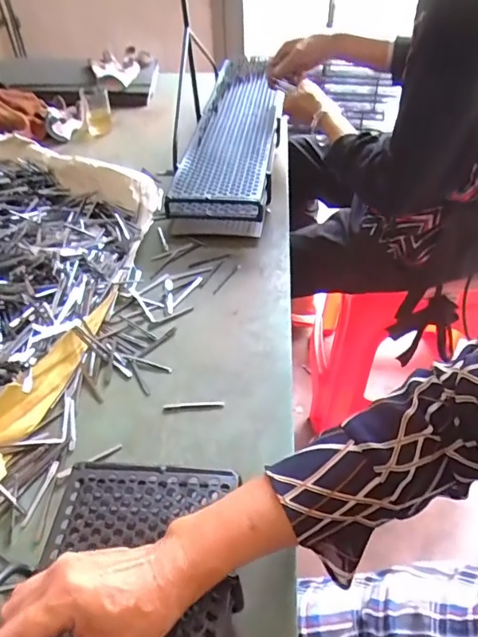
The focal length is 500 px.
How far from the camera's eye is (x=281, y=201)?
86.4 centimetres

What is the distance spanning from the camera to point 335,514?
0.336m

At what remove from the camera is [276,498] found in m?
0.331

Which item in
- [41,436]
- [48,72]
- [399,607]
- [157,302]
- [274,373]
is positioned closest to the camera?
[399,607]

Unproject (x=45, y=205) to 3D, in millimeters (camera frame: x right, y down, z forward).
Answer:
(-334, -195, 865)

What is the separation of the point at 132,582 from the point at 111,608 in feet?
0.061

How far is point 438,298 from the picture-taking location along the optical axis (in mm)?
934

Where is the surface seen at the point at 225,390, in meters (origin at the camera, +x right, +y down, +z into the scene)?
(-0.016, 0.084, 0.583)

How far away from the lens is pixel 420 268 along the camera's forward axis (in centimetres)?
83.6

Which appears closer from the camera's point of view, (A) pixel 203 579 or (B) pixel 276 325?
(A) pixel 203 579

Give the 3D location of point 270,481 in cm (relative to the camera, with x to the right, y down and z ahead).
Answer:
(2.2, 11.2, 34.2)

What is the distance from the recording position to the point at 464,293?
0.917 m

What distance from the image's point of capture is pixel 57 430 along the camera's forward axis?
21.50 inches

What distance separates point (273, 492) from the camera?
0.335 m

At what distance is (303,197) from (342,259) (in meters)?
0.438

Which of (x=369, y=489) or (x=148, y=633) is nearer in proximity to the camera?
(x=148, y=633)

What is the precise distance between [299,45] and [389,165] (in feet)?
1.418

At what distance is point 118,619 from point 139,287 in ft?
1.536

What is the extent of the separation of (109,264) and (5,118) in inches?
24.67

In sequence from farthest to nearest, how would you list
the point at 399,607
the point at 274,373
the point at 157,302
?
1. the point at 157,302
2. the point at 274,373
3. the point at 399,607

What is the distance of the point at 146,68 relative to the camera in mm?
1285

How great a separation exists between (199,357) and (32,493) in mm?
238

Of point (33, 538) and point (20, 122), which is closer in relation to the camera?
point (33, 538)
